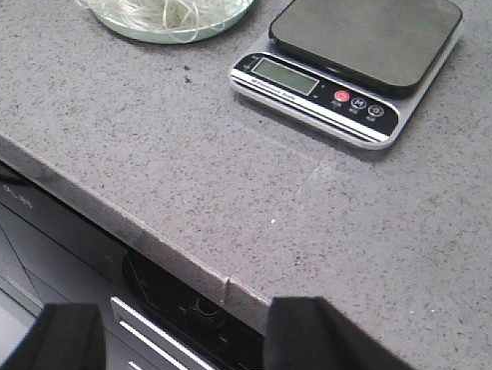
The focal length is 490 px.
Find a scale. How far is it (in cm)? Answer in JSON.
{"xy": [352, 54], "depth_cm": 41.4}
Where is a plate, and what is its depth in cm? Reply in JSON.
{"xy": [122, 28], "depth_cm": 46.9}
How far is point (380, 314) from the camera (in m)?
0.317
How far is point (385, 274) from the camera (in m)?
0.333
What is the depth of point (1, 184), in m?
0.540
